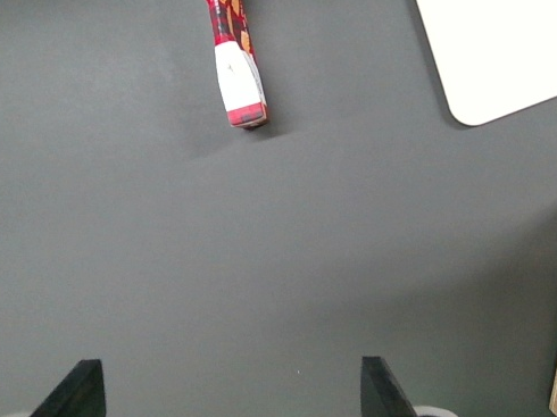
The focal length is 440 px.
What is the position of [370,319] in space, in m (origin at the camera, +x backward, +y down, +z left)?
(-0.661, 0.167, -0.136)

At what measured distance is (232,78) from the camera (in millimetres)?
525

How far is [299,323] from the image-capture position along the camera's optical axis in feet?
2.170

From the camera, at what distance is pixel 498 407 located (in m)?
0.682

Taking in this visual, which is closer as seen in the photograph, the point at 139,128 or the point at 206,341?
the point at 139,128

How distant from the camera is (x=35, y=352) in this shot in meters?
0.669

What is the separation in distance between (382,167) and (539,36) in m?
0.262

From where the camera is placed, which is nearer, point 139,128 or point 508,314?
point 139,128

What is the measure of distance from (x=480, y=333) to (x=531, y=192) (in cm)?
21.9

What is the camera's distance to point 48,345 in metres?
0.667

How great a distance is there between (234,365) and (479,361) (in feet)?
1.219

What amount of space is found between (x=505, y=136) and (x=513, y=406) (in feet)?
1.348

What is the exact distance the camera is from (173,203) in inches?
24.95

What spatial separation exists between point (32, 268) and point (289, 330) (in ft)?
1.312

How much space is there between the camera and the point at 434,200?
0.634m

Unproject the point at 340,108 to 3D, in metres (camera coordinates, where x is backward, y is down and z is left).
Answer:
(-0.614, -0.138, -0.085)

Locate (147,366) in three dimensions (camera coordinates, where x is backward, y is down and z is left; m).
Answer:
(-0.672, 0.247, 0.205)

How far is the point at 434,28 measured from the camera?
597 millimetres

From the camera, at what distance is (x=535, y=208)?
0.636m

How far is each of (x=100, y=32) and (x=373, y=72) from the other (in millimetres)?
376
